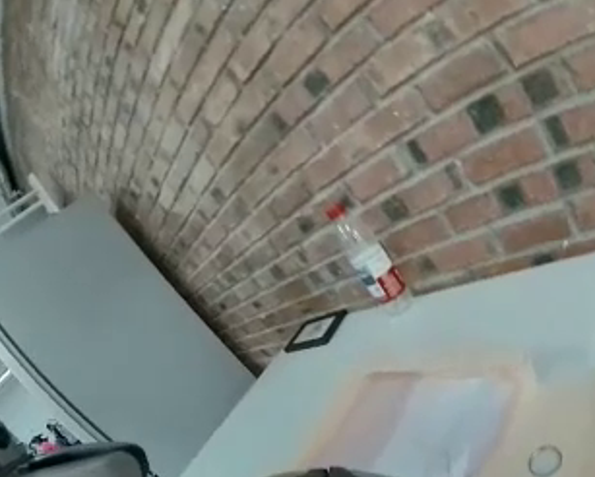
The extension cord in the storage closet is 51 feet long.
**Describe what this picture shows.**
A tilted, distorted view shows a clear plastic bottle with a red cap and a small black-framed item on a white surface beside a brick wall, with a large grey panel to the left.

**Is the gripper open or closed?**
It isn't possible to tell, since the gripper's jaws can't be clearly seen.

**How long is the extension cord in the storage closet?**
The extension cord is 51 feet long.

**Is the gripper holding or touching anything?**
I can't tell, because too little of the gripper is in view.

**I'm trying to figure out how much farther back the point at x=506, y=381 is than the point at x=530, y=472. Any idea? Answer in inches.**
3.9 inches

